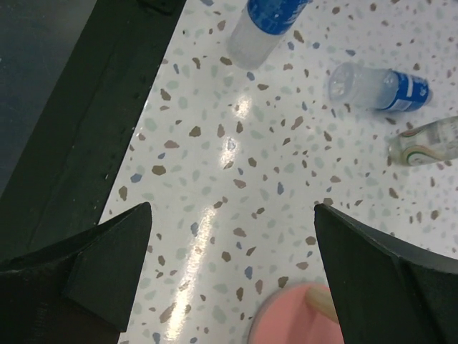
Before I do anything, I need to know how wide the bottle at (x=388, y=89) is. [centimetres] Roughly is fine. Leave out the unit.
6
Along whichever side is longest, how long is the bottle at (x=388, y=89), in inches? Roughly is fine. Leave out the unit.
7
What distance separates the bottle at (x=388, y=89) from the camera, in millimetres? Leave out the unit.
460
